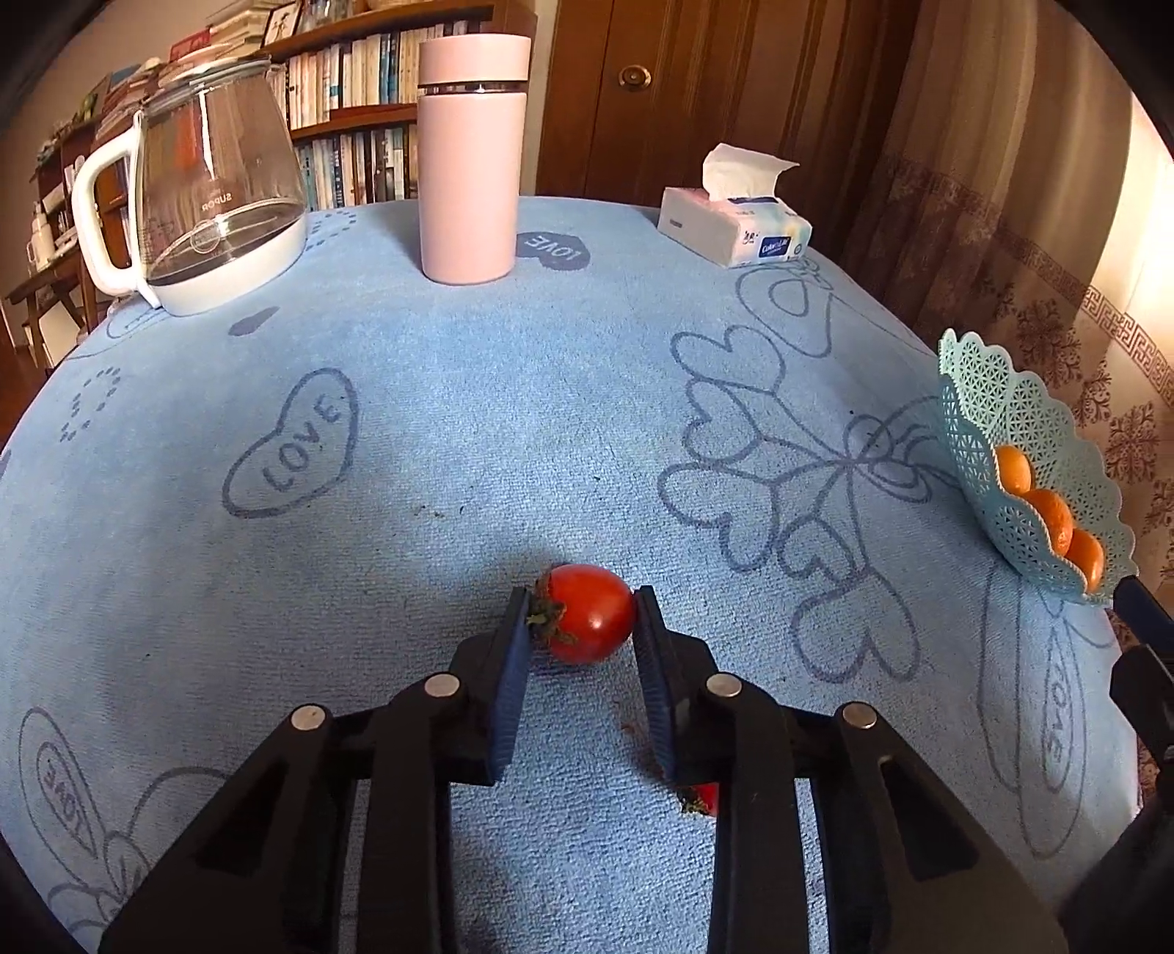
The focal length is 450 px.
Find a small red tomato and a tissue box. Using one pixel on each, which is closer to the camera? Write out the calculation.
Small red tomato: at (588, 624), depth ≈ 10.6 cm
Tissue box: at (734, 221), depth ≈ 30.0 cm
Comparison: 10.6 < 30.0
Answer: small red tomato
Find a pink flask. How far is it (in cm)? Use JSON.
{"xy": [470, 155], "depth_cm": 19.4}
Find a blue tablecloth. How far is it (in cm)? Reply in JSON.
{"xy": [456, 456], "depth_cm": 16.5}
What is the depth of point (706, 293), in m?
0.28
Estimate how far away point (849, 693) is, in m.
0.12
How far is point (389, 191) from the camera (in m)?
0.83
